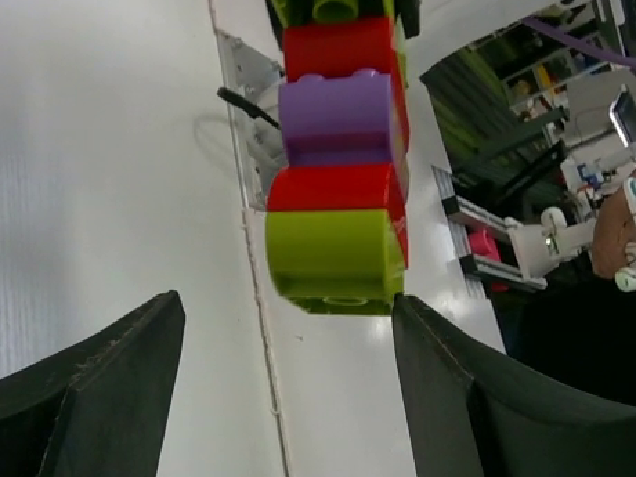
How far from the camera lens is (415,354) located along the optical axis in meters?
0.12

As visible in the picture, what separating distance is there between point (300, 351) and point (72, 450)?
1.332 feet

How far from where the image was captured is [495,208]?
2.41 metres

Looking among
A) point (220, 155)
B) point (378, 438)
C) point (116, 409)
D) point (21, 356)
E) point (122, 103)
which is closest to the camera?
point (116, 409)

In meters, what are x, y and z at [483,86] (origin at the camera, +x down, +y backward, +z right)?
(-1.476, -5.268, 1.602)

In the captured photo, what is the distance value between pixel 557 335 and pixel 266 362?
0.76 metres

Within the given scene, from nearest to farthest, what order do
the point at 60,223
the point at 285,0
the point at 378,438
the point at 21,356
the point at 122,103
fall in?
1. the point at 285,0
2. the point at 21,356
3. the point at 60,223
4. the point at 122,103
5. the point at 378,438

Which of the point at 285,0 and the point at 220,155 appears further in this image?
the point at 220,155

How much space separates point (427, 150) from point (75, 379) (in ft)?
3.08

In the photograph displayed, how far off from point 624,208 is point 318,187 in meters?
0.97

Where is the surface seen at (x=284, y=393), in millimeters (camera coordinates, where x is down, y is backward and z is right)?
(128, -448, -28)

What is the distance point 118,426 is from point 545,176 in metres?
2.54

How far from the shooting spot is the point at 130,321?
122mm

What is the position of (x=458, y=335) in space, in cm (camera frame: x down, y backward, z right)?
(2.0, -11.0, 2.8)

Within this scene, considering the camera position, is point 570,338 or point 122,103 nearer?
point 122,103

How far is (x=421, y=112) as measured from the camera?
3.344ft

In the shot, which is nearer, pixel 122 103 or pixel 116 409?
pixel 116 409

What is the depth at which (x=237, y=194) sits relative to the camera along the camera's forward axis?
1.631 feet

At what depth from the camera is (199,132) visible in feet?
1.59

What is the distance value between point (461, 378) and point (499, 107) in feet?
19.31

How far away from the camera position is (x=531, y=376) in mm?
89

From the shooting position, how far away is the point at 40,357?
0.984 ft

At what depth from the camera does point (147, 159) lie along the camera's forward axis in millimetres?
420
